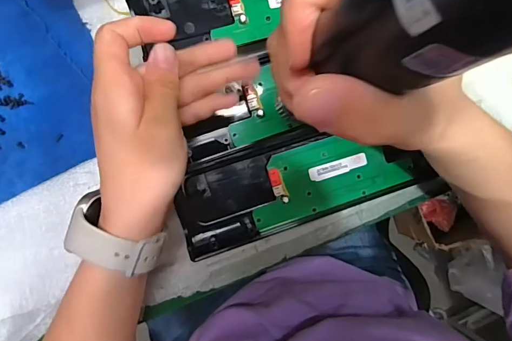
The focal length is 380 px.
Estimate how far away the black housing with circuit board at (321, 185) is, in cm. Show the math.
Edges: (185, 239), (423, 156)
Actual span ≈ 20.7 cm
Span in the image = √((423 − 185)² + (239 − 156)²) = 252 px
Depth = focal length × actual span ÷ span in the image = 380 × 20.7 ÷ 252 = 31.2 cm
